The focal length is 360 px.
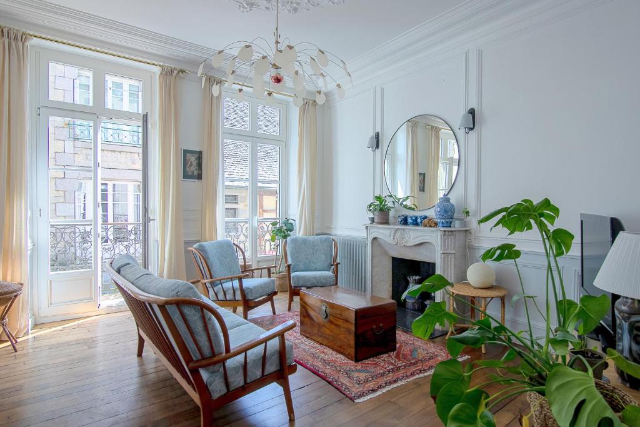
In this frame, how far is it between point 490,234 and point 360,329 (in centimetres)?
174

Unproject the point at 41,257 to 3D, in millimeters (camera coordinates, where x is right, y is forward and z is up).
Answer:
(-3041, 3934, -478)

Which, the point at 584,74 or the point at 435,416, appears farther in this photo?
the point at 584,74

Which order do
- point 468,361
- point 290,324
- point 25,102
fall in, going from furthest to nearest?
point 25,102 > point 468,361 > point 290,324

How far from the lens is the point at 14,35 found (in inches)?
140

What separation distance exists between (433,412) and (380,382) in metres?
0.43

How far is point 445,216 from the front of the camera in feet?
12.5

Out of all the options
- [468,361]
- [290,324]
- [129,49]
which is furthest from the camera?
[129,49]

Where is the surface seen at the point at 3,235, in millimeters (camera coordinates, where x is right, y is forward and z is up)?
(-3052, 3473, -211)

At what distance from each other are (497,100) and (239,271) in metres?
3.32

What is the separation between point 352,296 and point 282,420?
1.33 meters

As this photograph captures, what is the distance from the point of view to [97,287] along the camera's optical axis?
4285mm

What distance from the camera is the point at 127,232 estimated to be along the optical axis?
4.52m

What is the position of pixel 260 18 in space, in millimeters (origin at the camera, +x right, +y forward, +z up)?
(-629, 3838, 2078)

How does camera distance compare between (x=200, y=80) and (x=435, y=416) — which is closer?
(x=435, y=416)

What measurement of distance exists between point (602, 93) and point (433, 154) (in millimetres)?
1636

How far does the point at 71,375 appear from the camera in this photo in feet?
8.98

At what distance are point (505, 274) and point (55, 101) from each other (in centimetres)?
513

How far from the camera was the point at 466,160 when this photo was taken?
12.7ft

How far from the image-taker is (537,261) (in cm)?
330

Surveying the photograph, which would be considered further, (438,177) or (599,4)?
(438,177)

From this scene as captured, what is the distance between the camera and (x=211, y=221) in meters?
4.80

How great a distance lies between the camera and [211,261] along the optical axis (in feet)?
13.0
